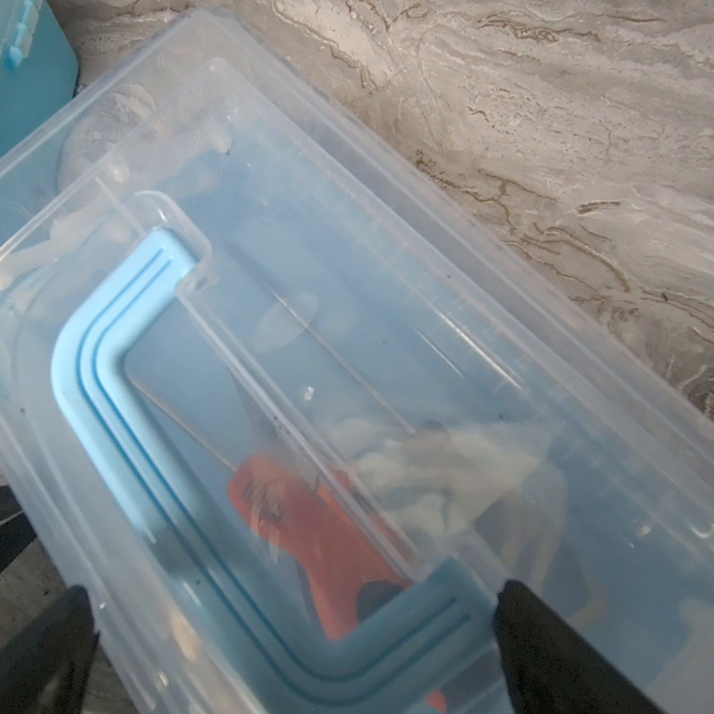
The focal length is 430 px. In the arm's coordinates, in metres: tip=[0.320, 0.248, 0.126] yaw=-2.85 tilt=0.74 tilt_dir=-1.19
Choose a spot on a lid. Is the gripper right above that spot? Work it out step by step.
Lid: pixel (473, 428)
Spot straight below the gripper: (322, 553)
Offset right in the picture ≈ 0.076 m
Offset up in the picture ≈ 0.054 m
Picture right, in the arm's axes = (cos(yaw), sin(yaw)) = (cos(-2.85), sin(-2.85)) = (-0.958, -0.287)
Picture up, in the arm's axes = (-sin(yaw), cos(yaw)) = (0.287, -0.958)
Move = offset right × picture right + offset up × picture up = 0.076 × (-0.958, -0.287) + 0.054 × (0.287, -0.958) = (-0.057, -0.074) m
Goal = tip + move = (0.320, 0.248) + (-0.057, -0.074) = (0.263, 0.174) m
Distance to move = √((-0.057)² + (-0.074)²) = 0.093 m
Lined up (within 0.02 m)? 0.093 ≥ 0.02, so no
